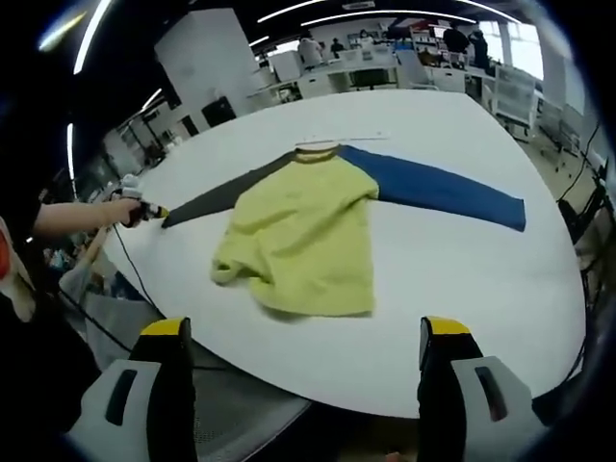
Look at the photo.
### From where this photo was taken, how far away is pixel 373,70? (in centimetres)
221.9 cm from the camera.

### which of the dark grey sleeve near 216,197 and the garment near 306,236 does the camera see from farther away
I think the dark grey sleeve.

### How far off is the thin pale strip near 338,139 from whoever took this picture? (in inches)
Estimated at 21.1 in.

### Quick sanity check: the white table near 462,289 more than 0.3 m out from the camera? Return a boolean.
false

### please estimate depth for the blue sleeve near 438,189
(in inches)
About 12.3 in.

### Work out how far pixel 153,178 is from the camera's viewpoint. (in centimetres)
About 107.7 cm from the camera.

